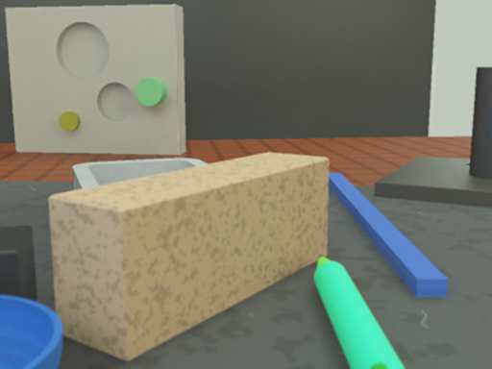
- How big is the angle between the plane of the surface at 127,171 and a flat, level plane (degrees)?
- Around 90°.
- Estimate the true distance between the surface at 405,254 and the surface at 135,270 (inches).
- Around 4.2 inches.
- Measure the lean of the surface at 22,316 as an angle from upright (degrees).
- Around 7°.
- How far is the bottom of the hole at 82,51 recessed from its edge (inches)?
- Around 0.4 inches.
